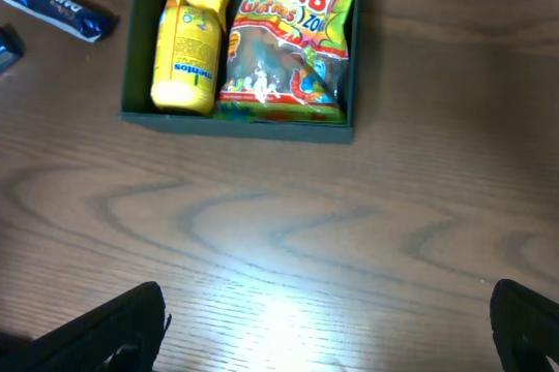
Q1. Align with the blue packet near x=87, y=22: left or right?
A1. left

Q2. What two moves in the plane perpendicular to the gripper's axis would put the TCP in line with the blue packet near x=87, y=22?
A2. left: 245 millimeters, up: 82 millimeters

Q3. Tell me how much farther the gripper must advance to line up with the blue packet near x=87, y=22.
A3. 309 millimeters

